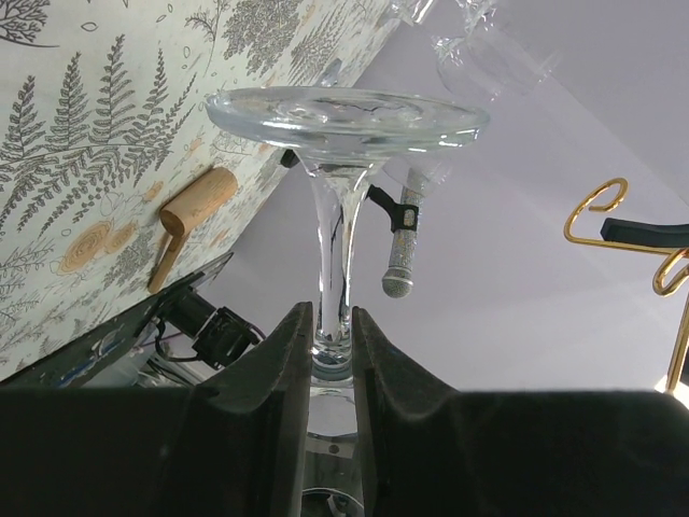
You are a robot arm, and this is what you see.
Does the point at (364, 58) lie farther from the camera than the point at (190, 40)?
(A) No (B) Yes
(B) Yes
depth from camera for the point at (603, 46)
(A) 6729 millimeters (B) 758 millimeters (C) 1569 millimeters (D) 3250 millimeters
(B) 758 millimeters
Report the depth value at the point at (573, 437).
(A) 31 millimeters (B) 164 millimeters (C) 95 millimeters (D) 54 millimeters
(A) 31 millimeters
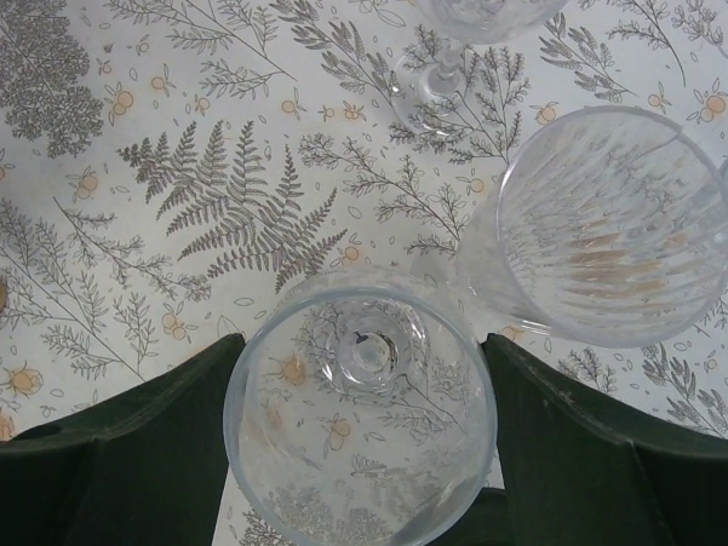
depth from camera for the point at (497, 394)
(A) 131 millimeters (B) 484 millimeters (C) 68 millimeters (D) 252 millimeters
(A) 131 millimeters
Report the depth value at the point at (228, 223).
(A) 737 millimeters (B) 311 millimeters (C) 202 millimeters (D) 479 millimeters
(B) 311 millimeters
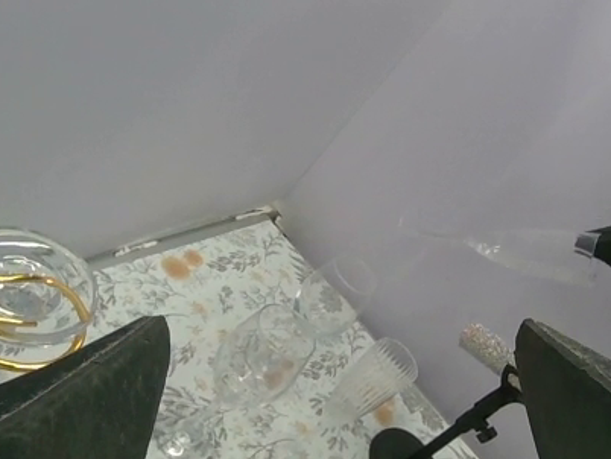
depth from camera for the point at (181, 8)
(A) 1039 millimeters (B) 2061 millimeters (C) 4086 millimeters (D) 524 millimeters
(D) 524 millimeters
Report the depth value at the point at (400, 301).
(A) 1827 millimeters (B) 987 millimeters
(B) 987 millimeters
